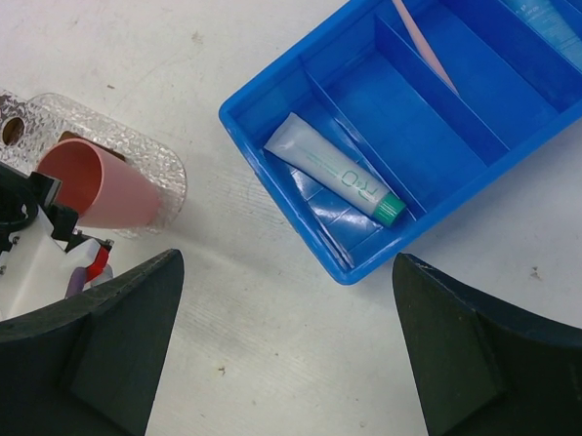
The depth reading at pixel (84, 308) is nine centimetres.
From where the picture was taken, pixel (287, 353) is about thirty-eight centimetres away.
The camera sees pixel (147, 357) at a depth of eleven centimetres.
